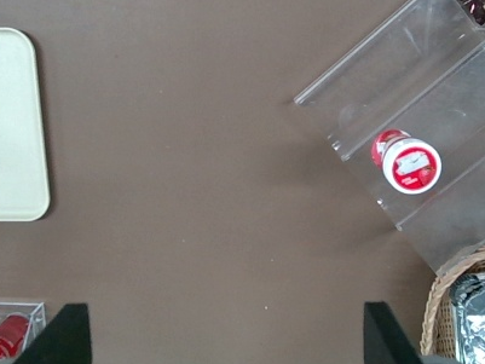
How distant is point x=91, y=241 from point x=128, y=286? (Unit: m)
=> ~0.081 meters
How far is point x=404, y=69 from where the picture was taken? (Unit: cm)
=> ~57.2 centimeters
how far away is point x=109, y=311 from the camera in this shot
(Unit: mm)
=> ~698 millimeters
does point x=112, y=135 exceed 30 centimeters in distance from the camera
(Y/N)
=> Y
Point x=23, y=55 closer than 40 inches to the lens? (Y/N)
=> Y
